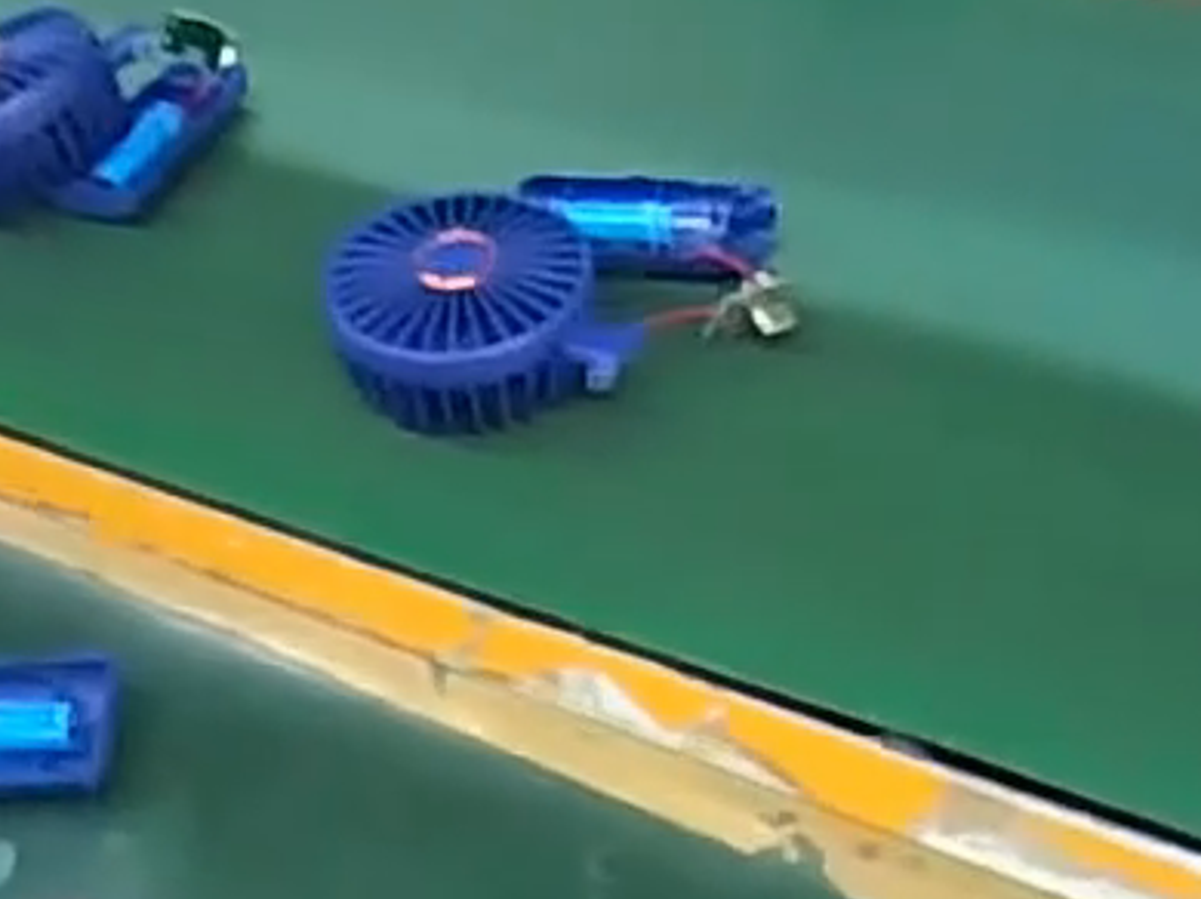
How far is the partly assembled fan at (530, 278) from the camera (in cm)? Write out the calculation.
Endpoints: (325, 322), (777, 235)
Real span ≈ 15.6 cm
Span in the image = √((777 − 325)² + (322 − 235)²) = 460 px
Focal length ≈ 1940 px
Distance = focal length × real span / span in the image = 1940 × 15.6 / 460 = 65.8 cm
